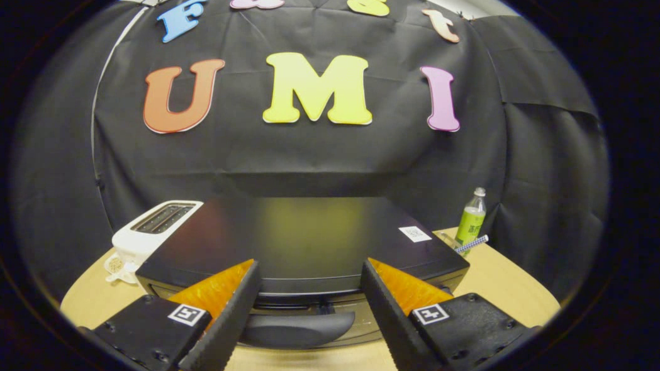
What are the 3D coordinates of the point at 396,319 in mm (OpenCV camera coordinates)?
(33, 70, 72)

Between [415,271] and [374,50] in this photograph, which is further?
[374,50]

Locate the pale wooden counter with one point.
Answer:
(508, 290)

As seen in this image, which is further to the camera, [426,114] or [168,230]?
[426,114]

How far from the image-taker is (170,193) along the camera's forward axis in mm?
519

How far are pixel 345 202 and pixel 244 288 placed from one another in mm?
238

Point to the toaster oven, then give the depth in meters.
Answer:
(306, 246), 0.191 meters

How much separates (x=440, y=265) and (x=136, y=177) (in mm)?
834

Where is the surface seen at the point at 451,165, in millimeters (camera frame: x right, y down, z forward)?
(466, -89, 688)

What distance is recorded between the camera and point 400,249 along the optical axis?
19.0 cm

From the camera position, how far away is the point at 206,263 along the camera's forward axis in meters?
0.143

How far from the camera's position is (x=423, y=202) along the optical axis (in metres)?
0.694

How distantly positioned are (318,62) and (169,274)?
71.9cm

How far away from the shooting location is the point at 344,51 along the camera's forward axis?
1.879 feet

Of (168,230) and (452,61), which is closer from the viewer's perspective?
(168,230)

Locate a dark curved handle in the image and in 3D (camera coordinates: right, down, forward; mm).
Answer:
[297,329], at (-18, 103, 98)

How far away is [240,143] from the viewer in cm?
55.3

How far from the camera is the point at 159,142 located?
1.582 feet

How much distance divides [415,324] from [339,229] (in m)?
0.172

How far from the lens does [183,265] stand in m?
0.132
